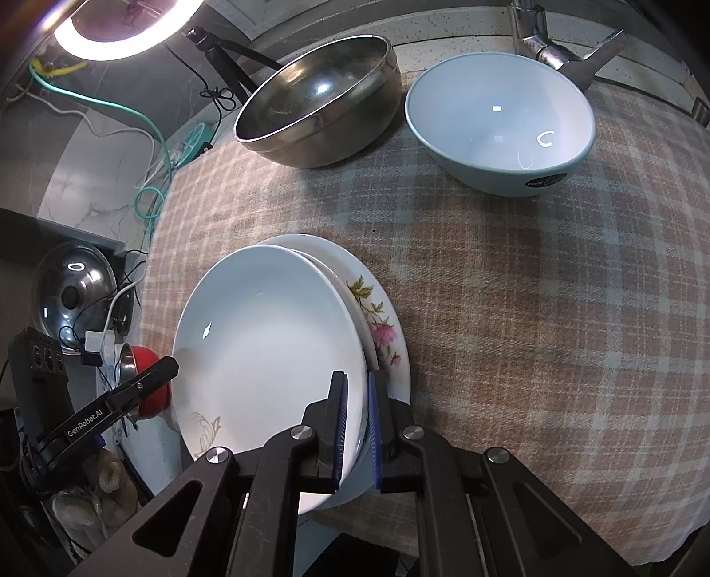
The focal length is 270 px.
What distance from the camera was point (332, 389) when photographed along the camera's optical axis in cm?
10.2

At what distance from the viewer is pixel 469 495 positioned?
0.202 feet

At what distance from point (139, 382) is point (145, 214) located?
58.6 centimetres

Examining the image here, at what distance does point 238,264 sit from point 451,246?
5.70 inches

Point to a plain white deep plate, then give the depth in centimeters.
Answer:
(266,337), 18.7 centimeters

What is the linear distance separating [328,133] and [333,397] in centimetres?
15.8

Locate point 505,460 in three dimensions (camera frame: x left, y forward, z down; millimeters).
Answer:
(-43, 60, 44)

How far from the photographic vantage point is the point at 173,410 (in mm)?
290

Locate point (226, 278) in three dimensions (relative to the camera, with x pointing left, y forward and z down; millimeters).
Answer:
(95, 186, -20)

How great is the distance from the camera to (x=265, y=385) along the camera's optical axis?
0.18 metres

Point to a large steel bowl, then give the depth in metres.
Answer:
(320, 111), 0.136 metres

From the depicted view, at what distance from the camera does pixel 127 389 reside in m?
0.14

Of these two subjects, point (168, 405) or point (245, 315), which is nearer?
point (245, 315)

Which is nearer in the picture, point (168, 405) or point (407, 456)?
point (407, 456)

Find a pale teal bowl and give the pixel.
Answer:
(496, 124)

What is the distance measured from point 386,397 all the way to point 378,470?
3.3 cm

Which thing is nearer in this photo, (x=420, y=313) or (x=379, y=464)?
(x=379, y=464)

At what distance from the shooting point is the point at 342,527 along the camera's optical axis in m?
0.17

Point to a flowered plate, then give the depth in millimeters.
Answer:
(381,328), 152 millimeters

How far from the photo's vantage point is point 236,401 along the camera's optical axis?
186 millimetres

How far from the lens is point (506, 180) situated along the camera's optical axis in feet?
0.36
